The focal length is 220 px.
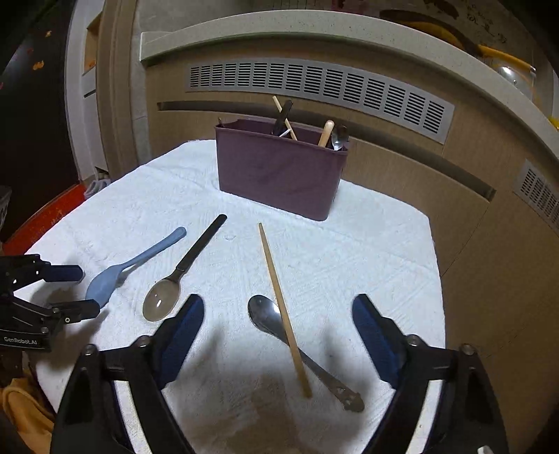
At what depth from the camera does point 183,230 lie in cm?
24.8

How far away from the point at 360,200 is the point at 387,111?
0.559 feet

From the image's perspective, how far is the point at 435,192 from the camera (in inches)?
12.78

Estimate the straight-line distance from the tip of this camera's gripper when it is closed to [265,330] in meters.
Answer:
0.06

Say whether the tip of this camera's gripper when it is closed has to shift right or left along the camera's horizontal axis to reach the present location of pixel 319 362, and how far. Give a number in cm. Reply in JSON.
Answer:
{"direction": "right", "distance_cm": 3.3}

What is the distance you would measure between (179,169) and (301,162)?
10.26 inches

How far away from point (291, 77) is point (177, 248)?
0.36 m

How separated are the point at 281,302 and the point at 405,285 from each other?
0.15m

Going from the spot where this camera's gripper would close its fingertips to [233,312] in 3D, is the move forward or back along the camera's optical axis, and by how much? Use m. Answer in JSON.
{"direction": "forward", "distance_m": 0.053}

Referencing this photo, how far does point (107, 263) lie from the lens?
0.20 metres

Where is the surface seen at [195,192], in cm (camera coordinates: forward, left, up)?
(32.0, 13.2, 7.1)

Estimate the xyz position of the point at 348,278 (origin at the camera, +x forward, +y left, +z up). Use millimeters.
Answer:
(225, -77, -45)

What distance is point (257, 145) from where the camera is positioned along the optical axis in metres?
0.26

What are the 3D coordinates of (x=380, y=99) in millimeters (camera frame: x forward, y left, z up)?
(284, -176, 236)

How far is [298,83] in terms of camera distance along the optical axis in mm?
328

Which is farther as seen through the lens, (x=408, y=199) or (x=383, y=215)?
(x=408, y=199)

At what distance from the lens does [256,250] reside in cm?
24.4

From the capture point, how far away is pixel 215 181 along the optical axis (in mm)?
352

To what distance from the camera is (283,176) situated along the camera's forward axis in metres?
0.27

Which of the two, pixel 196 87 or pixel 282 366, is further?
pixel 196 87

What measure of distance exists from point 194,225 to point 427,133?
403 millimetres

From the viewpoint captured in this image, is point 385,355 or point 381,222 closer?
point 385,355

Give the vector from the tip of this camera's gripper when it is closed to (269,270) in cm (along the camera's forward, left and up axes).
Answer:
(9.4, 1.0, 0.1)

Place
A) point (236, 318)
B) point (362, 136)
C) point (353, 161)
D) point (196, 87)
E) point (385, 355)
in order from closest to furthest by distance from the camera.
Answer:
1. point (385, 355)
2. point (236, 318)
3. point (362, 136)
4. point (353, 161)
5. point (196, 87)

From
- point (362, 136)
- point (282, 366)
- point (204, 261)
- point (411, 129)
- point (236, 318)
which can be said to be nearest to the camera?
point (282, 366)

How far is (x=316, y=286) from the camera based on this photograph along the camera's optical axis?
0.701 ft

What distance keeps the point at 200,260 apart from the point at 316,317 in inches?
5.29
